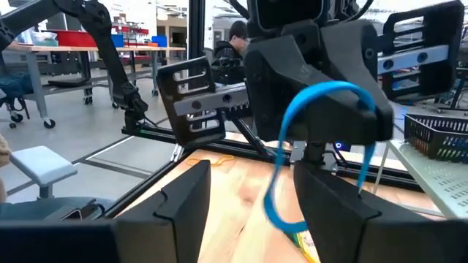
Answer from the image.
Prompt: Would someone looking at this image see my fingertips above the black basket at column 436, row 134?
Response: No.

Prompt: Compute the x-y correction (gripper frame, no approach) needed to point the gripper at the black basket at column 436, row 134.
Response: The gripper should go 31.8 cm right and 8.3 cm down.

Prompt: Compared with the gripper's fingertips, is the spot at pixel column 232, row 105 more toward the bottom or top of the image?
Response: The spot at pixel column 232, row 105 is nearer the top of the image than the gripper's fingertips.

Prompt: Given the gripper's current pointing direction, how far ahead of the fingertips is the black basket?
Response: Approximately 26.0 cm.

